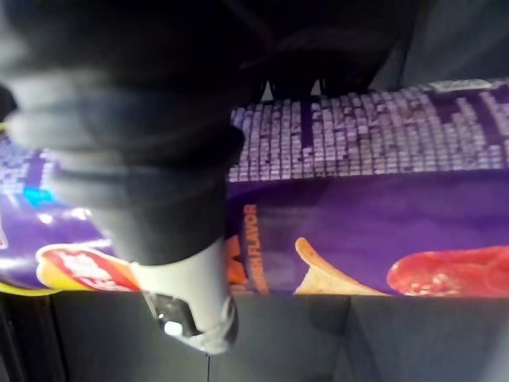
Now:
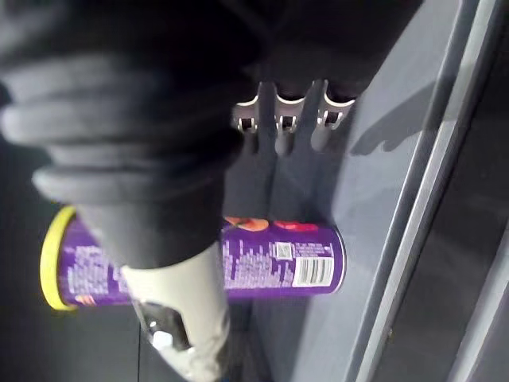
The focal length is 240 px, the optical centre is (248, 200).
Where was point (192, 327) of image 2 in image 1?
on the gripper
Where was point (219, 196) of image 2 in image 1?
on the gripper
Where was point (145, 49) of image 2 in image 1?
on the gripper
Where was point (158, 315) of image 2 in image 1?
on the gripper
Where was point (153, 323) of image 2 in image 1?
on the gripper
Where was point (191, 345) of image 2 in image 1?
on the gripper
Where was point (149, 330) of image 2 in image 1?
on the gripper
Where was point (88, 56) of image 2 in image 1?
on the gripper
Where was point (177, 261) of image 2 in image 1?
on the gripper
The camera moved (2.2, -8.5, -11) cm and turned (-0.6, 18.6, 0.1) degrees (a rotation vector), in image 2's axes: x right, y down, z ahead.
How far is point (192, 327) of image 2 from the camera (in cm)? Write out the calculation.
In image 1: it moves with the camera, so can't triangulate
Estimated depth ≈ 7.8 cm
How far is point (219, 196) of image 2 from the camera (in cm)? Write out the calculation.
In image 1: it moves with the camera, so can't triangulate
Estimated depth ≈ 6.5 cm
